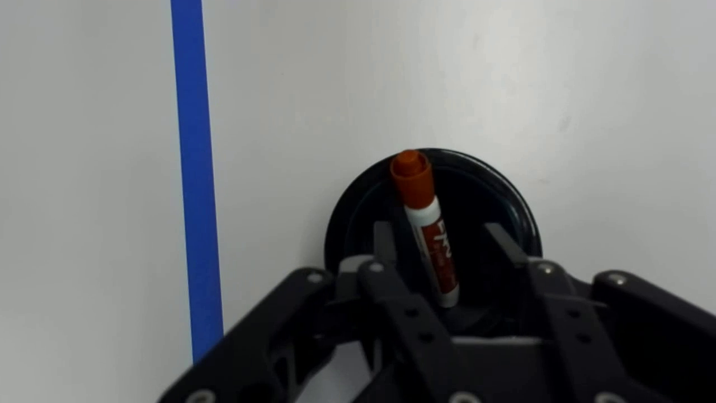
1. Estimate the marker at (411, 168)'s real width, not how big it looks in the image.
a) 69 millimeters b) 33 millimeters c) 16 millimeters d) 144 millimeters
c)
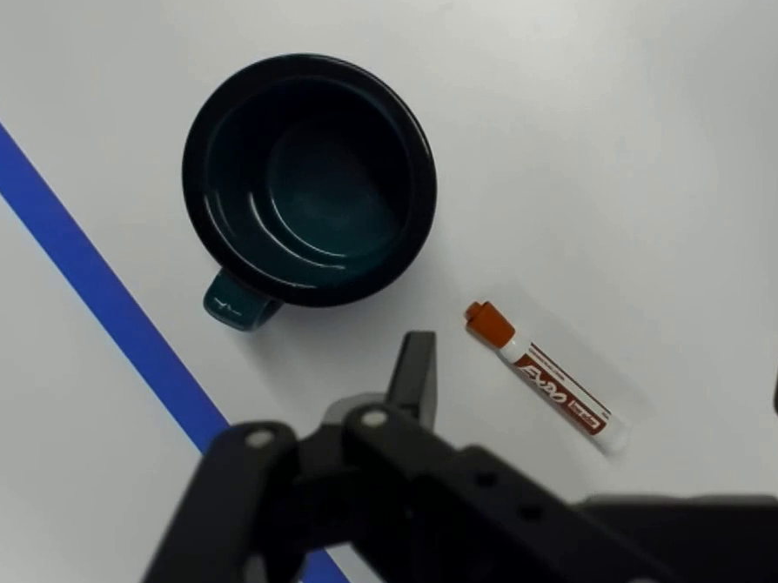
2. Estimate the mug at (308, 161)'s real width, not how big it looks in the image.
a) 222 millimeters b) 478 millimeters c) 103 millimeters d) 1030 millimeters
c)
